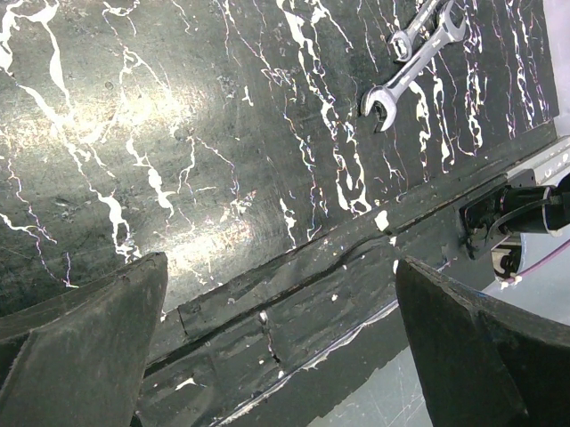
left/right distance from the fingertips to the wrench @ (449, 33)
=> 7.8 inches right.
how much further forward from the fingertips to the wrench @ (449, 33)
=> 14.9 inches.
